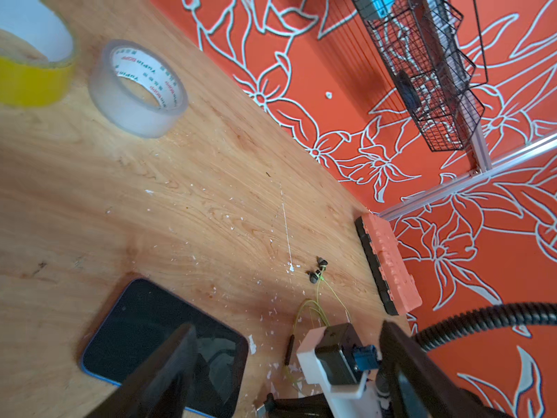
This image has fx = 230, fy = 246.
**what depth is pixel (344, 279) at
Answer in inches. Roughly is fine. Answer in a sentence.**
The range from the camera to pixel (344, 279) is 20 inches.

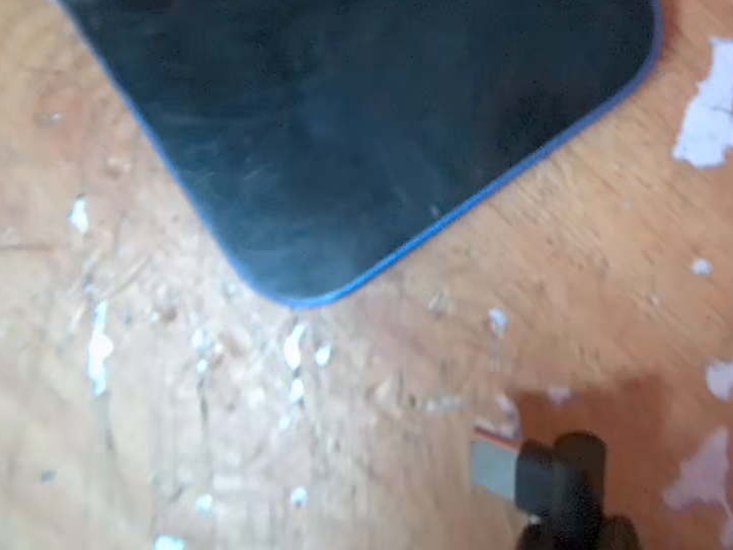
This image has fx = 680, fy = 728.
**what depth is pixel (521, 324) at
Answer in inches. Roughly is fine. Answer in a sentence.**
The range from the camera to pixel (521, 324) is 4 inches.

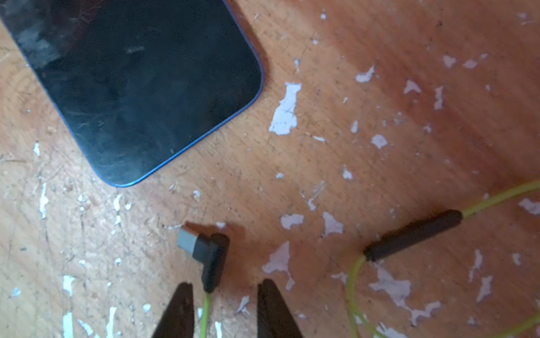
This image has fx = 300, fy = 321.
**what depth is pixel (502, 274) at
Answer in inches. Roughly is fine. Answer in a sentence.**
The range from the camera to pixel (502, 274) is 5 inches.

